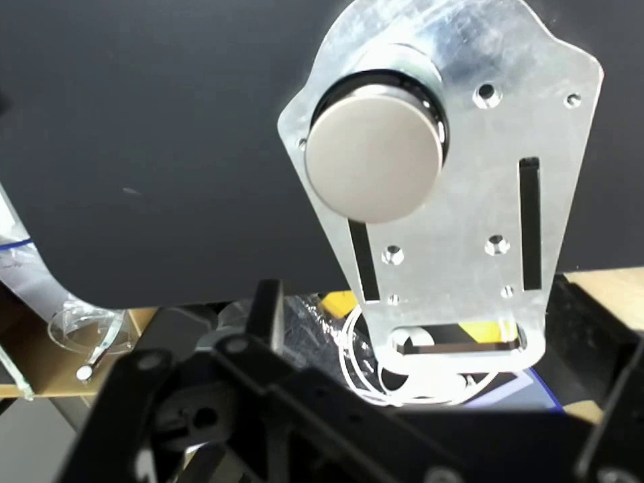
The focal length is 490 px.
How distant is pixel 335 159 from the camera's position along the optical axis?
0.213m

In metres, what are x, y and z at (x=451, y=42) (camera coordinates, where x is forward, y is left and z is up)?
(0.276, -0.072, 0.112)

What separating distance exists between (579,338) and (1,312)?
1.111 metres

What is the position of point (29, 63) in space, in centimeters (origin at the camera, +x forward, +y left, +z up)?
(35.2, 20.8, 12.6)

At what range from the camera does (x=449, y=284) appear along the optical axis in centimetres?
35.5

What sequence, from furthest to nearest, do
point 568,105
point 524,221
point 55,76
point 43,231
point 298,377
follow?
1. point 43,231
2. point 55,76
3. point 524,221
4. point 568,105
5. point 298,377

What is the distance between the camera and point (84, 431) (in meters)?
0.087

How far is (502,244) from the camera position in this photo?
1.088 ft

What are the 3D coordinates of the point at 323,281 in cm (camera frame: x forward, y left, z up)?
(39.7, -0.1, -3.2)

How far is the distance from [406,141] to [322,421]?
14.4 centimetres

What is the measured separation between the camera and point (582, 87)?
0.902 feet

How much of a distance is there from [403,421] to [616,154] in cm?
29.2

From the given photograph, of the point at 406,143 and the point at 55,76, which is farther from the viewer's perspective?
the point at 55,76

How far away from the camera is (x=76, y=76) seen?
0.350 meters

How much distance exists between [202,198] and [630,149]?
0.294 meters

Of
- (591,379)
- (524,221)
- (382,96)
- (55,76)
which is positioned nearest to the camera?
(591,379)

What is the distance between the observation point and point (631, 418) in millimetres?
84

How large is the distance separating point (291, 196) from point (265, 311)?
237 mm

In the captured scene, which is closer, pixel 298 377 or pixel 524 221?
pixel 298 377

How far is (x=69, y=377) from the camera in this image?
1060mm

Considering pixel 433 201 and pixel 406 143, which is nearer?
pixel 406 143

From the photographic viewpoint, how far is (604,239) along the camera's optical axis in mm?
338

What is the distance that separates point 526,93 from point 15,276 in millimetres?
1044
